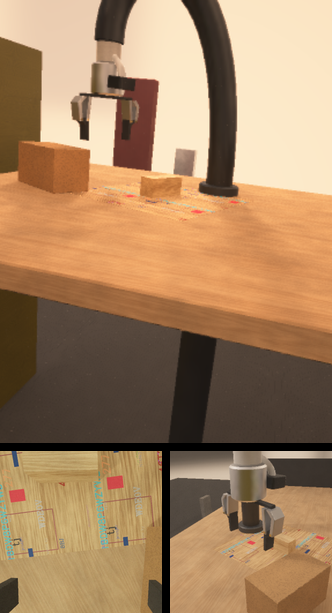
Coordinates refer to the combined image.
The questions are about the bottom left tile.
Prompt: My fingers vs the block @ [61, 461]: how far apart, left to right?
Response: 1.2 inches left.

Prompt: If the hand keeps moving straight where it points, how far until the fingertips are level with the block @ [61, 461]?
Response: Around 2.3 inches.

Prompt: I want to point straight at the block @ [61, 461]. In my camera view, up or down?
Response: Up.

